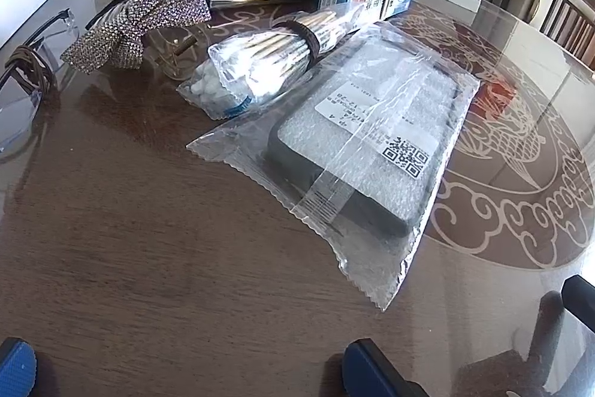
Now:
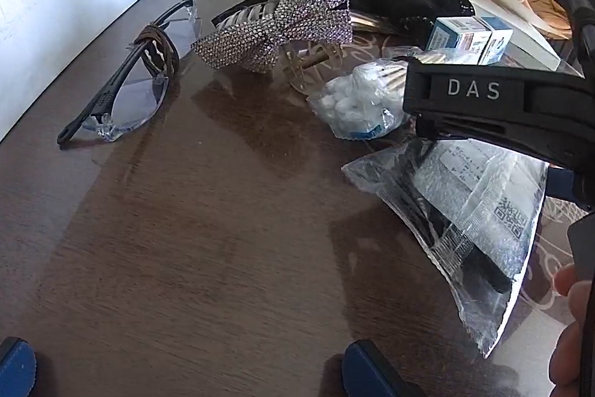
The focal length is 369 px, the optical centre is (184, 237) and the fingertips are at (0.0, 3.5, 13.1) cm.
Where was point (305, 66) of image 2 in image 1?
[178, 53]
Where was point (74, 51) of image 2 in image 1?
out of view
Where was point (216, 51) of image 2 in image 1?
[83, 58]
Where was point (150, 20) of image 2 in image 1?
[23, 40]
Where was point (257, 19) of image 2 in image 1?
[114, 17]
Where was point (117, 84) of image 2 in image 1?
out of view
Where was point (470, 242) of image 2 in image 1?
[349, 188]
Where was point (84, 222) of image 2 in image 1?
out of view
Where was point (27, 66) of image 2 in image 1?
out of view
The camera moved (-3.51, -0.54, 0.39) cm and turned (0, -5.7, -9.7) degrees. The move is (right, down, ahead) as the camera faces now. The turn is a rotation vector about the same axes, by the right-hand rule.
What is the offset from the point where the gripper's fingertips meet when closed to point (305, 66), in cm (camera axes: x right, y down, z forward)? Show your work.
In image 1: (178, 53)
Lens distortion: too large to triangulate
Depth ~ 18.2 cm
Right of the camera ~ 6.7 cm
Down from the camera ~ -9.5 cm
From the fingertips = (right, down, depth) - fingertips = (6.7, -9.5, 18.2) - (0.0, 3.5, 13.1) = (6.7, -13.0, 5.1) cm
Between the fingers? no
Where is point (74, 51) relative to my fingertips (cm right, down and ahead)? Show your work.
In image 1: out of view, so can't triangulate
Depth ~ 19.8 cm
Right of the camera ~ -6.8 cm
Down from the camera ~ -11.4 cm
From the fingertips = (right, down, depth) - fingertips = (-6.8, -11.4, 19.8) - (0.0, 3.5, 13.1) = (-6.8, -14.9, 6.7) cm
Between the fingers? no
